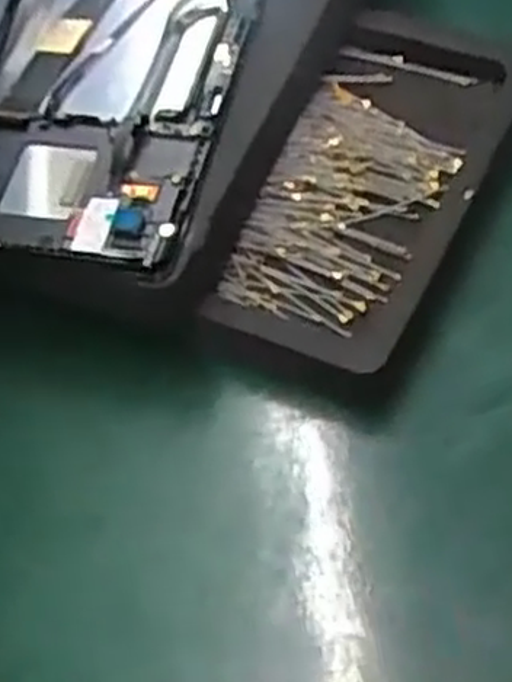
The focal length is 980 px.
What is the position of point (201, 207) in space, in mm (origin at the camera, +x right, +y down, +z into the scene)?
(-17, -42, 332)

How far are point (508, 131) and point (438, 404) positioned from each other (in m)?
0.112

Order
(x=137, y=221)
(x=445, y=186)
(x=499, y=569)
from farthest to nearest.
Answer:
(x=445, y=186) > (x=137, y=221) > (x=499, y=569)

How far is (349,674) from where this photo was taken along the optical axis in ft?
0.931

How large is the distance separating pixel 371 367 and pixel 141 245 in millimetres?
83

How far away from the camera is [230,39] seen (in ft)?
1.221

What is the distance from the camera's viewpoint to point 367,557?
0.997 feet

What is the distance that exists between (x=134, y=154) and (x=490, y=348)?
139mm

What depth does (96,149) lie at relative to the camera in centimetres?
35.6

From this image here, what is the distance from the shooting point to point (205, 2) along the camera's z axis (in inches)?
15.23

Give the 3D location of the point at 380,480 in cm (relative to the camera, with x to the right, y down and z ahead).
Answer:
(4.1, 4.6, 31.7)

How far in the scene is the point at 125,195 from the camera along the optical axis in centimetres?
33.6

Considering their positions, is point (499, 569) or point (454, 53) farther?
point (454, 53)

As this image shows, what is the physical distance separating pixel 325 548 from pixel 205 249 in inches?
4.11

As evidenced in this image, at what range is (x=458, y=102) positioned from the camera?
1.283ft

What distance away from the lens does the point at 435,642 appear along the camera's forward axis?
0.940ft

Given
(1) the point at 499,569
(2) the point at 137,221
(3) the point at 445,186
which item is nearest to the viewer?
(1) the point at 499,569

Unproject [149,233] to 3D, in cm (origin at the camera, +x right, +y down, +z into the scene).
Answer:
(-3.4, -3.3, 32.6)

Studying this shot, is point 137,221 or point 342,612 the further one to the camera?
point 137,221

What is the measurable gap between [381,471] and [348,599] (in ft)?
0.148

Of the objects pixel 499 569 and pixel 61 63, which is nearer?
pixel 499 569

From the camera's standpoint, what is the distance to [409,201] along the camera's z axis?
365 millimetres

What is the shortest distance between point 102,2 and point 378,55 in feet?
0.349
